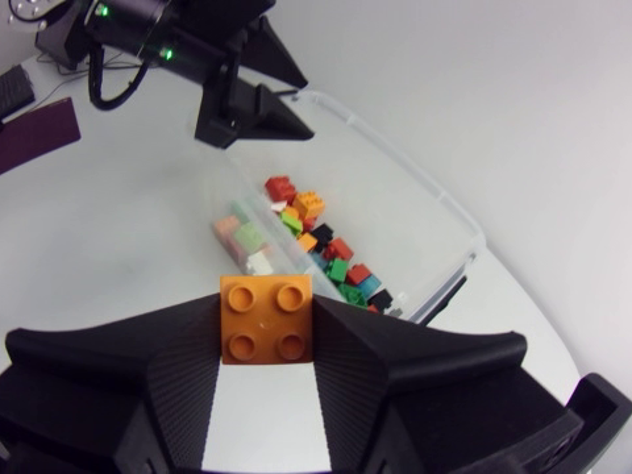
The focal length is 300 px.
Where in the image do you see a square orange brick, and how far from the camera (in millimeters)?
(267, 317), 103 millimeters

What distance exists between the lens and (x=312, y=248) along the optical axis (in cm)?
38.8

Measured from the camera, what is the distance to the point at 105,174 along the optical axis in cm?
40.2

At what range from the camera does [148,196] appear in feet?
1.310

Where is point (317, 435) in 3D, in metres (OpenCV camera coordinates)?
(0.010, 0.213, 0.272)

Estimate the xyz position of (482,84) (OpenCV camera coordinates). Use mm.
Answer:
(313, -264, 431)

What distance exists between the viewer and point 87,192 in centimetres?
36.9

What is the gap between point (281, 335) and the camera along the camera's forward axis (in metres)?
0.101

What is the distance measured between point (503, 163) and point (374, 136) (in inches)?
12.70

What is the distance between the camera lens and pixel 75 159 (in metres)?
0.400

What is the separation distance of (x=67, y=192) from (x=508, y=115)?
2.504 ft

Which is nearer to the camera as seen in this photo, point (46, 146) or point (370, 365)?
point (370, 365)

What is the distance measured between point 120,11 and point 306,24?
25.91 inches

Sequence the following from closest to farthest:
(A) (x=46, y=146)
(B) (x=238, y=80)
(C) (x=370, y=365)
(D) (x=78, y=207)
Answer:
(C) (x=370, y=365) < (B) (x=238, y=80) < (D) (x=78, y=207) < (A) (x=46, y=146)

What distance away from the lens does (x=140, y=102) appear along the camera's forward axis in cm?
55.4

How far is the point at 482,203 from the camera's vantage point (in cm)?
53.9

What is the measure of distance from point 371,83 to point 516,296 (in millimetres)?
542

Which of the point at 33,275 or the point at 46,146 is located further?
the point at 46,146
